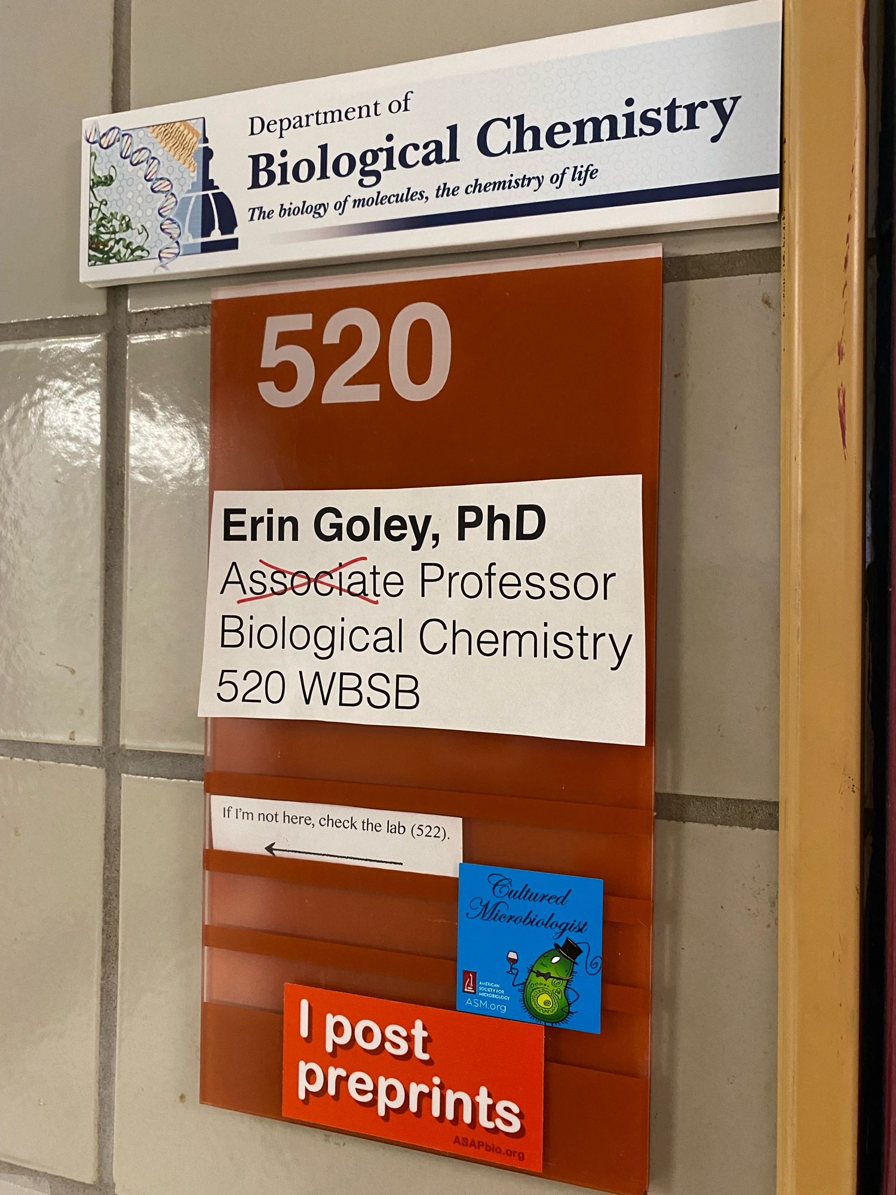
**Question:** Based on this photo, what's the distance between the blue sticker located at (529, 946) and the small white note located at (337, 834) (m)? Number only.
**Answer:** 0.100

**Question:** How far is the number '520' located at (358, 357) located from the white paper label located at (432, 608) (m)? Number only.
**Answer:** 0.119

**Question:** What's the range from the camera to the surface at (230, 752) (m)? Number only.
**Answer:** 0.613

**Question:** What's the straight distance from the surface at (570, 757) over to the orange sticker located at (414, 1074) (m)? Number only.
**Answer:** 0.157

